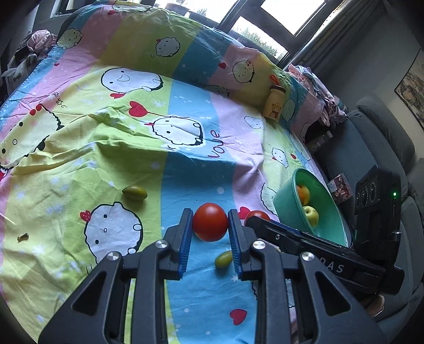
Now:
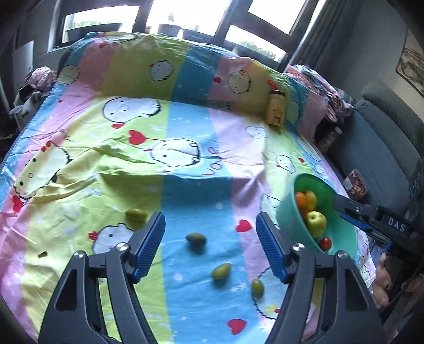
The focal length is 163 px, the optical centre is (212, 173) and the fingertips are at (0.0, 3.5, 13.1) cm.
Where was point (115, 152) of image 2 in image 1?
[114, 122]
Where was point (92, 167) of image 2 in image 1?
[86, 136]
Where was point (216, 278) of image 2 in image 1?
[219, 266]
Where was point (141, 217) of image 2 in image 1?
[141, 196]
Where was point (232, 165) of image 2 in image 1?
[233, 151]
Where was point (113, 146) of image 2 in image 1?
[112, 115]
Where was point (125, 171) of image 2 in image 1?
[126, 143]
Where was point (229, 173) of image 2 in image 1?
[232, 158]
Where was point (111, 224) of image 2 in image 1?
[106, 202]
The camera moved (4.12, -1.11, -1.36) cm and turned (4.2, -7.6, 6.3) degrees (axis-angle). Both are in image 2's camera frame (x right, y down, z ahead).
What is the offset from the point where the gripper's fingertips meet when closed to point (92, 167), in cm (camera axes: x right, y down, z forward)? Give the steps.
Match in image 1: (86, 136)
Lens distortion: noticeable, but triangulation still works here
With the camera's turn undone = (86, 136) rotated by (-4.2, 7.6, -6.3) degrees = (116, 163)
Shift in x = 116 - 92 = 24 px
Pixels from centre = 116 - 212 = -96 px
Depth = (focal length * move right - pixels from centre * move ahead) / shift = (163 * 4.12 - (-96) * (-1.36)) / 24 = (671.56 - 130.56) / 24 = 541 / 24 = 22.5 cm
Right of the camera ~ -20.8 cm
Down from the camera ~ -0.9 cm
Offset = (right, down, depth) - fingertips = (-20.8, -0.9, 22.5) - (0.0, 3.5, 13.1) = (-20.8, -4.4, 9.4) cm
Would closing now pinch that exact spot? no
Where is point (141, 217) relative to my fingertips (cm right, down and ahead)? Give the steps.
Match in image 1: (141, 196)
Lens distortion: too large to triangulate
Depth by eye ~ 20.7 cm
Right of the camera ~ -10.0 cm
Down from the camera ~ 6.2 cm
Offset = (right, down, depth) - fingertips = (-10.0, 6.2, 20.7) - (0.0, 3.5, 13.1) = (-10.0, 2.7, 7.6) cm
Would closing now pinch that exact spot? no
